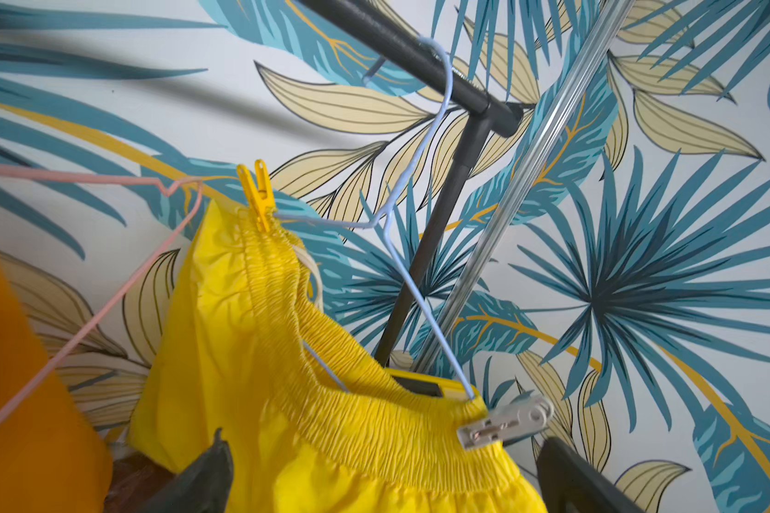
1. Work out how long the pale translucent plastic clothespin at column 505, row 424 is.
5.8 cm
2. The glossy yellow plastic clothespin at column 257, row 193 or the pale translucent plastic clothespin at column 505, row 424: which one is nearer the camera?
the pale translucent plastic clothespin
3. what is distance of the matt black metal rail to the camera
16.4 cm
